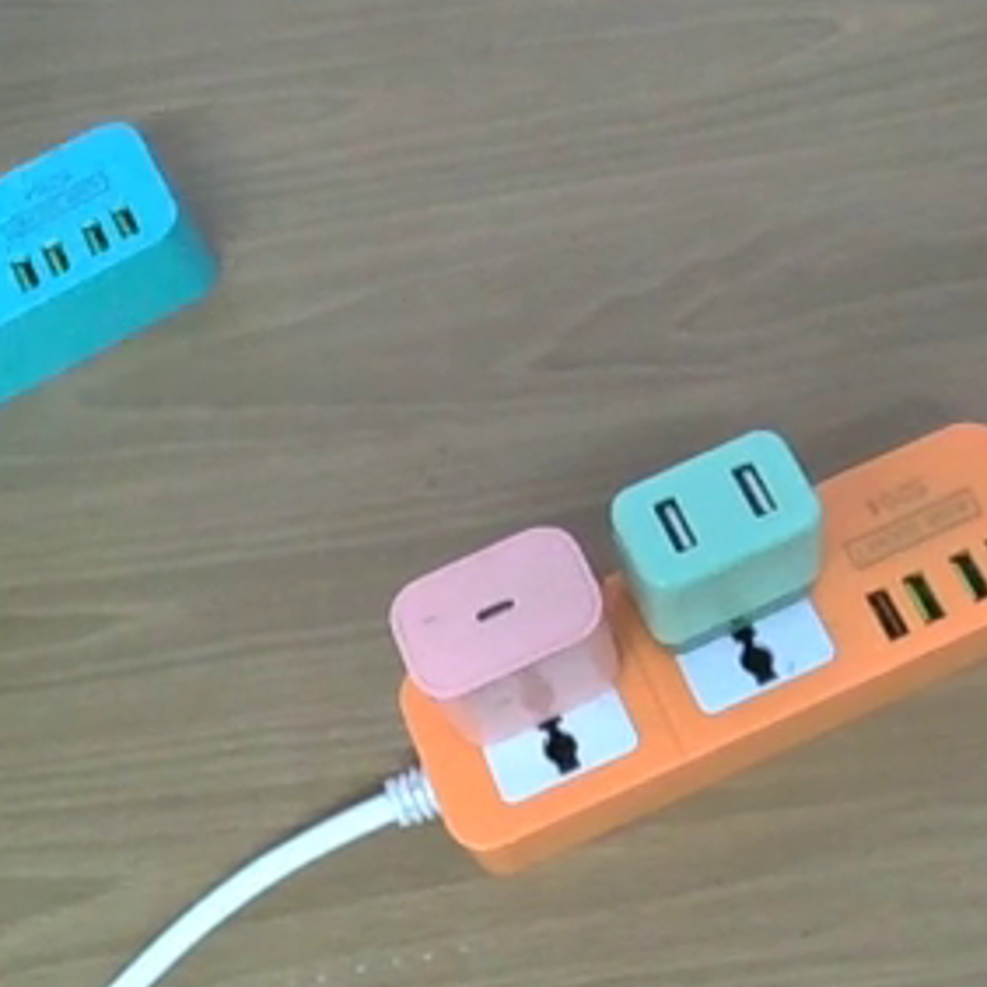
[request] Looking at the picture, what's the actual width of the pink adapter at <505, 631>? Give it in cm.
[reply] about 4.2 cm
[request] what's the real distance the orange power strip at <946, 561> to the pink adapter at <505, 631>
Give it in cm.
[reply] about 10.8 cm
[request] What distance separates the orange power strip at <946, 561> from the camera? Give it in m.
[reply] about 0.318 m
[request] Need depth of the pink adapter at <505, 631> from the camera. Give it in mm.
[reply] about 282 mm
